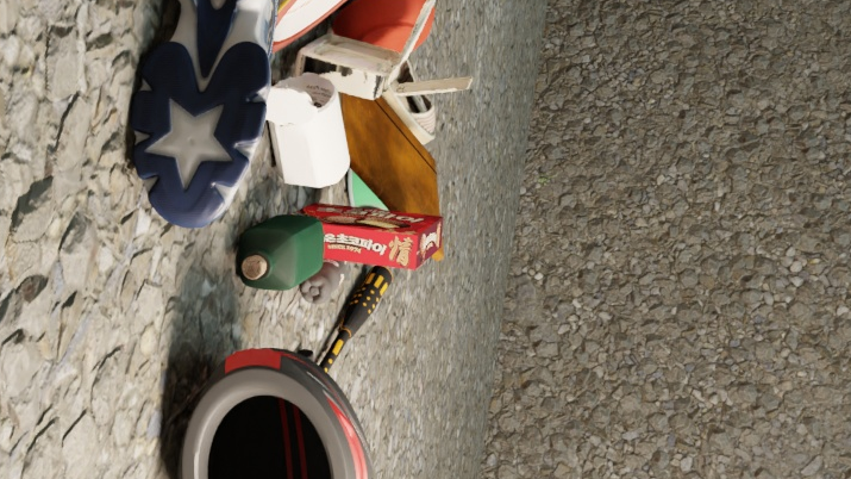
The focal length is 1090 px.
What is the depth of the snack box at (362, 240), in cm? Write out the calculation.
Edges: (300, 212), (442, 228)
Actual size ≈ 15.6 cm
Size in the image = √((442 - 300)² + (228 - 212)²) = 143 px
Depth = focal length · actual size / size in the image = 1090 · 15.6 / 143 = 118.9 cm
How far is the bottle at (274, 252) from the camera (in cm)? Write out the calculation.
Edges: (235, 253), (323, 253)
Actual size ≈ 8.6 cm
Size in the image = 323 - 235 = 88 px
Depth = focal length · actual size / size in the image = 1090 · 8.6 / 88 = 106.5 cm
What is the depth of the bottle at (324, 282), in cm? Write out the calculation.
Edges: (306, 301), (344, 264)
Actual size ≈ 6.2 cm
Size in the image = √((344 - 306)² + (301 - 264)²) = 53 px
Depth = focal length · actual size / size in the image = 1090 · 6.2 / 53 = 127.5 cm
